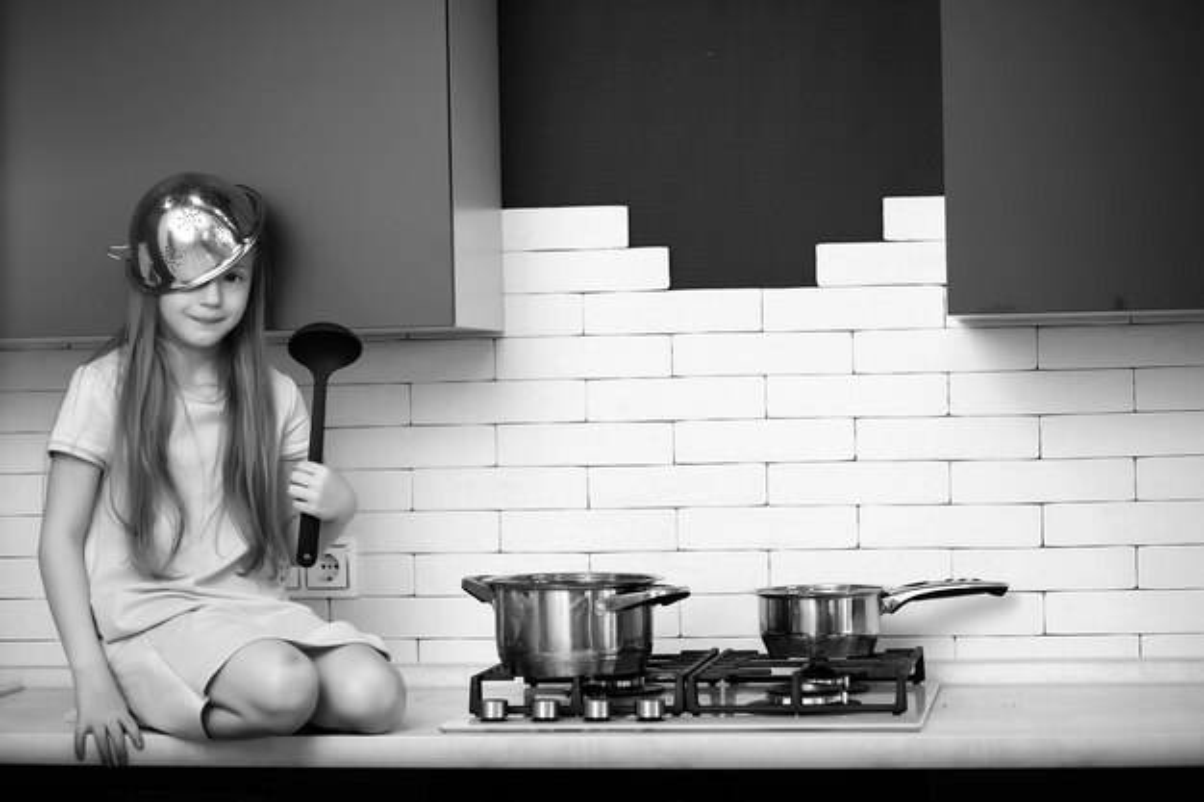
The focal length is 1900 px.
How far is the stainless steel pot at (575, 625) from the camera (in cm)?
276.6
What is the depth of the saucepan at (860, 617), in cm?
292.0
